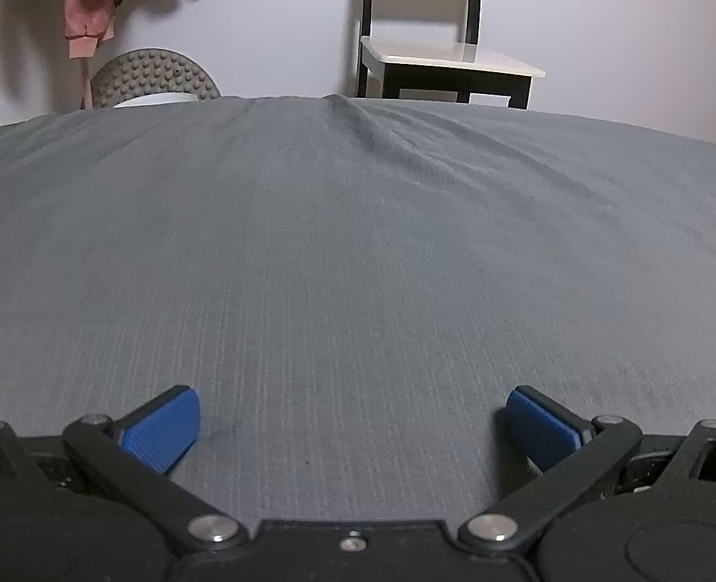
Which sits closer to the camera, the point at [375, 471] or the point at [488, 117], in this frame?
the point at [375, 471]
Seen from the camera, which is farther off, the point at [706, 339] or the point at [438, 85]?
the point at [438, 85]
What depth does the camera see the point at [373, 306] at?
~18.1 centimetres
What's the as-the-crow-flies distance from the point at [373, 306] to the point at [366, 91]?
~128.3 centimetres
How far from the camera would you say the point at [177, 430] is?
~11.8 centimetres
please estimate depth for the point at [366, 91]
~132.1 centimetres
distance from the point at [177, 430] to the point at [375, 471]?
~5.5 centimetres
